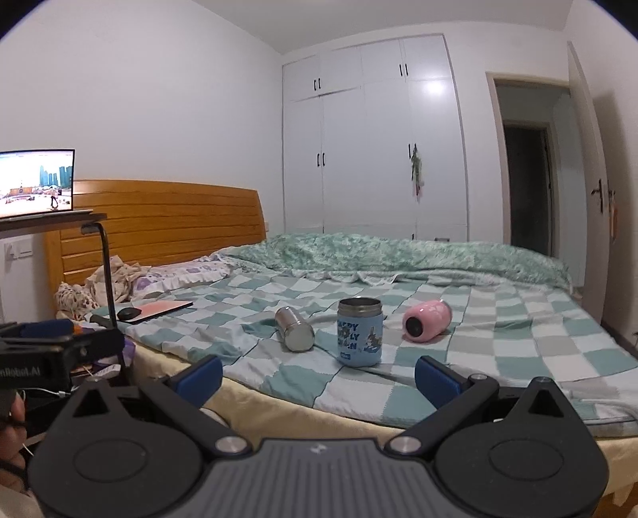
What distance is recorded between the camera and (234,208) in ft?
7.084

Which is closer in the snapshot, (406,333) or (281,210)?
(406,333)

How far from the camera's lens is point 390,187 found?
2342mm

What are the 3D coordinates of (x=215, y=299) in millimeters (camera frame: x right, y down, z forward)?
(-382, 46, 1015)

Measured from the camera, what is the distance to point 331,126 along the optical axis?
245.5 centimetres

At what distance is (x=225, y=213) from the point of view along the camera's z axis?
206.5 cm

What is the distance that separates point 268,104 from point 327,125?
627 mm

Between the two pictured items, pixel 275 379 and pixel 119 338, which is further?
pixel 275 379

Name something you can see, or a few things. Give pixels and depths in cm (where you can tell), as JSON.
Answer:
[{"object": "blue cartoon-print cup", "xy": [359, 333], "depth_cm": 48.8}, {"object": "screen", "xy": [36, 183]}, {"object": "steel cup", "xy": [294, 328], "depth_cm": 58.2}, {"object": "pink cup", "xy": [427, 320], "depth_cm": 59.0}]

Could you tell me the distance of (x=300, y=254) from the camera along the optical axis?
5.077ft

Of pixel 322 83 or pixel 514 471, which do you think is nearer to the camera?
pixel 514 471

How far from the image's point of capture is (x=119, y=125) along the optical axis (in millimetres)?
1261

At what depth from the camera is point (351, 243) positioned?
5.064 ft

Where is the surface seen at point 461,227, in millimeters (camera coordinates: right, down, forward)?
(1097, -469, 2135)

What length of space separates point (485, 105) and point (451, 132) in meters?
0.418

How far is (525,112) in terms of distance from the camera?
243.4 cm

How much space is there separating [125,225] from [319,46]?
101.22 inches

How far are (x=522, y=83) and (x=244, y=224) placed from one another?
2.713 meters
